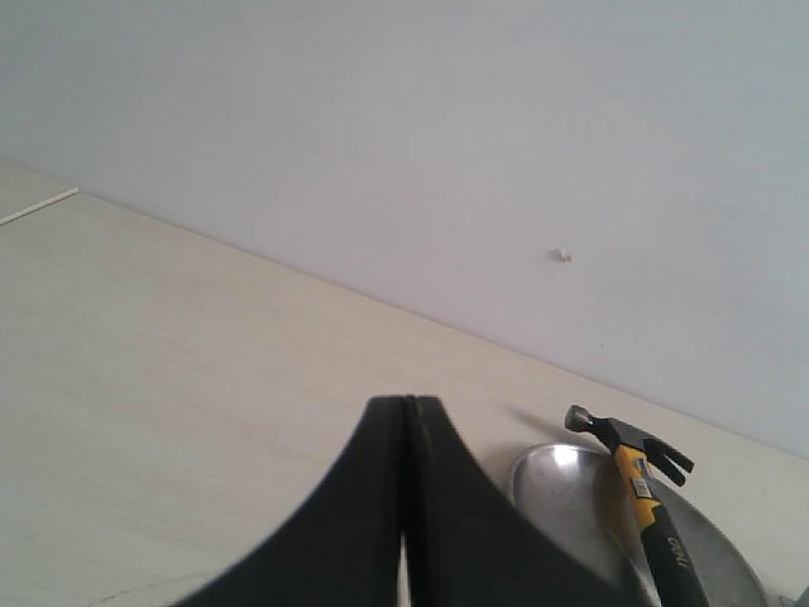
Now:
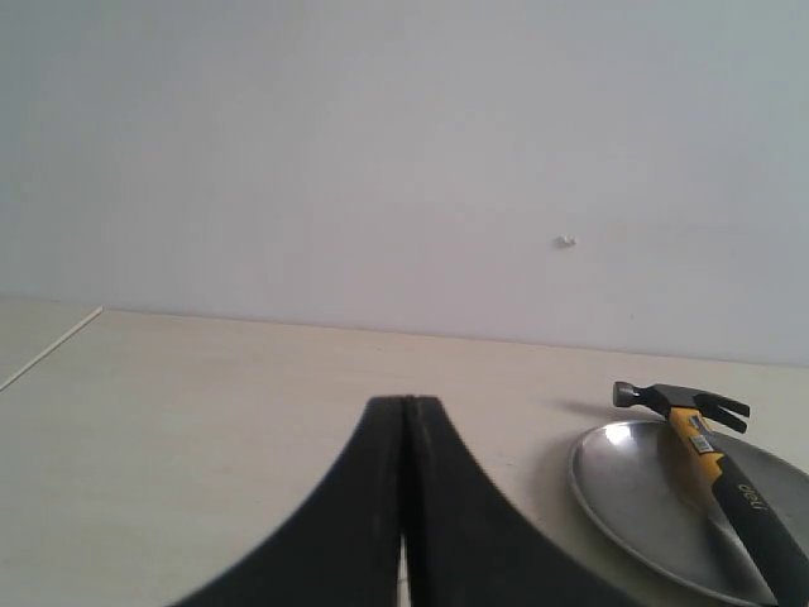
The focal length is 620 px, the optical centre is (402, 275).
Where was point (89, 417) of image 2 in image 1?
[40, 299]
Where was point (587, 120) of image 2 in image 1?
[620, 142]
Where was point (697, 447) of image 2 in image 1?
[636, 489]
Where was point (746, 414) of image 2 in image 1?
[688, 469]
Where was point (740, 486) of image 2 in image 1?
[669, 539]
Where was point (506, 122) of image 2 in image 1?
[541, 120]
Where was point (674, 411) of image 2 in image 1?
[622, 449]
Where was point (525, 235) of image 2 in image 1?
[525, 238]
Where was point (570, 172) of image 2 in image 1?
[588, 189]
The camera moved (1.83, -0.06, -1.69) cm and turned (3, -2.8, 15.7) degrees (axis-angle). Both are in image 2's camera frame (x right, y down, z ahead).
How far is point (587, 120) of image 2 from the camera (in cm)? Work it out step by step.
Match in image 1: (620, 142)
Lens distortion: small
With the camera's turn undone = (620, 142) rotated by (-3, 2.8, -15.7) degrees = (611, 115)
Disparity in x = 611 - 587 = 24 px
Pixels from centre = 611 - 402 = 209 px
Depth = (focal length * move right - pixels from centre * move ahead) / disparity = (620 * 1.83 - 209 * (-1.69)) / 24 = (1134.6 - (-353.21)) / 24 = 1487.81 / 24 = 62.0 cm
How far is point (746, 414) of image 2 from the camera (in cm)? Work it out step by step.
Match in image 1: (688, 469)
Lens distortion: small
With the camera's turn undone = (688, 469) rotated by (-3, 2.8, -15.7) degrees = (778, 417)
Disparity in x = 778 - 746 = 32 px
Pixels from centre = 778 - 402 = 376 px
Depth = (focal length * move right - pixels from centre * move ahead) / disparity = (620 * 1.83 - 376 * (-1.69)) / 32 = (1134.6 - (-635.44)) / 32 = 1770.04 / 32 = 55.3 cm
